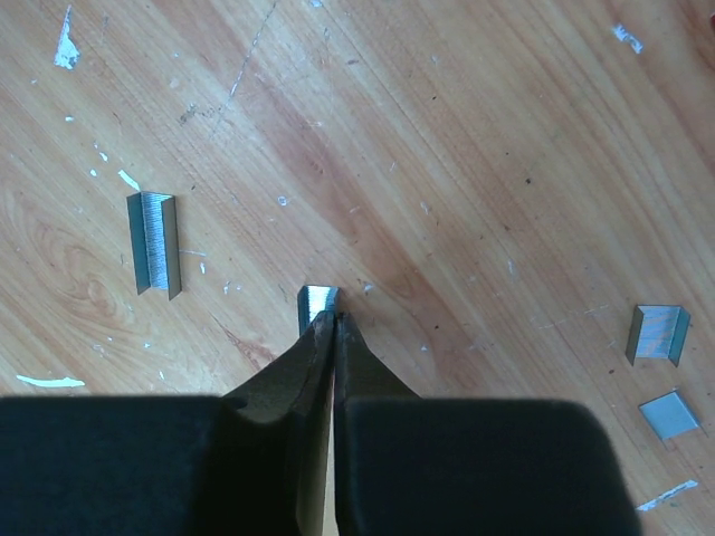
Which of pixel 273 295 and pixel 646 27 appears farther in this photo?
pixel 273 295

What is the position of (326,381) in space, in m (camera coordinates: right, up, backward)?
(-0.006, -0.024, -0.091)

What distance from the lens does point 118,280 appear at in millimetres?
163

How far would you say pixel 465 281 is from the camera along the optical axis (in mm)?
139

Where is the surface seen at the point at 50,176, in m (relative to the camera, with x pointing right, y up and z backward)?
(-0.107, 0.031, -0.151)

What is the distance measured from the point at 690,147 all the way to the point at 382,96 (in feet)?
0.274

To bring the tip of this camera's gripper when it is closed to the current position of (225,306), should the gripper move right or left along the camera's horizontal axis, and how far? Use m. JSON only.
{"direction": "left", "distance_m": 0.041}

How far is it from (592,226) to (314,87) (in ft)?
0.297

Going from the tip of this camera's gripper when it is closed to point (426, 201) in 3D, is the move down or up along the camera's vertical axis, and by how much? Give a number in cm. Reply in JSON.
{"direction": "up", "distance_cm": 3.9}

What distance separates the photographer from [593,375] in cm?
14.4

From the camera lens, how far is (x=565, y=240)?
12.9 cm

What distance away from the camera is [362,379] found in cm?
8.8

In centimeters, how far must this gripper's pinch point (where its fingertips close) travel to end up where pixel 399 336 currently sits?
2.3

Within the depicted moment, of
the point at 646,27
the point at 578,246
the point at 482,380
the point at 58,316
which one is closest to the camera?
the point at 646,27

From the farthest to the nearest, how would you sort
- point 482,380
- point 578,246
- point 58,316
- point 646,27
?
point 58,316 → point 482,380 → point 578,246 → point 646,27

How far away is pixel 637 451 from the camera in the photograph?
152mm

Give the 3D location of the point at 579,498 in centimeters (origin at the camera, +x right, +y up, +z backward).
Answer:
(1.5, -1.6, -2.9)

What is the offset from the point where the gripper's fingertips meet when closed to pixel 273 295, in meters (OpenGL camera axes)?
(-0.022, 0.009, -0.004)

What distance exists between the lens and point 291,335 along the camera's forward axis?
0.158m

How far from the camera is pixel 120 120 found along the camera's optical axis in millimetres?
139

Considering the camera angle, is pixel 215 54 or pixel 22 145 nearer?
pixel 215 54

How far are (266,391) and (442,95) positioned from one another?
0.091 metres

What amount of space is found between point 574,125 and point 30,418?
12.9 cm

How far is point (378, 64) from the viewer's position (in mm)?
120

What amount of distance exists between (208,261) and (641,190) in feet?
0.450

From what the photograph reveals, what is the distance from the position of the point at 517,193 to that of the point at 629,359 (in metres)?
0.066
